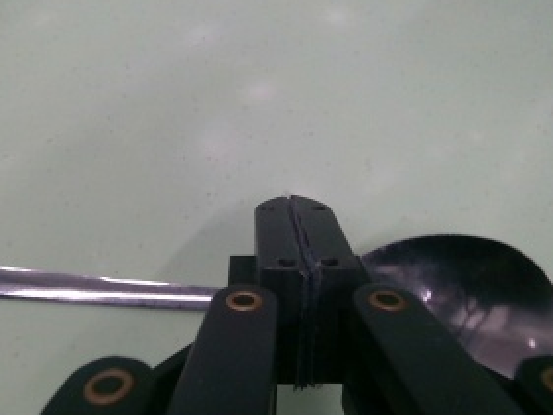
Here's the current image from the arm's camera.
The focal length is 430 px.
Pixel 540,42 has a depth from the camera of 16 centimetres.
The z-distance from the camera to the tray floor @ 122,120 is 13 centimetres.
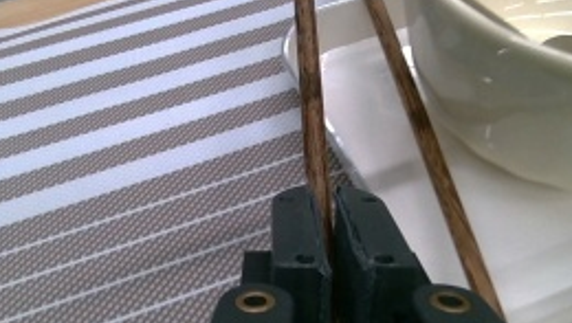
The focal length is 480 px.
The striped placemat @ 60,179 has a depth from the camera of 18 centimetres.
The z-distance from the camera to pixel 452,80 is 13 centimetres.
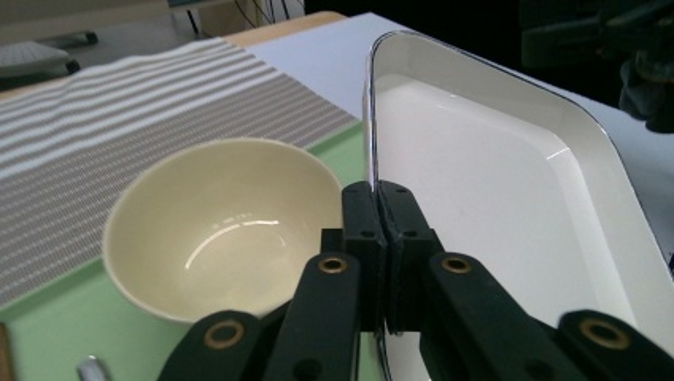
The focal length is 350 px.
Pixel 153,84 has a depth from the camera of 39 centimetres.
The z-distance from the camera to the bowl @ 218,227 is 24 centimetres.
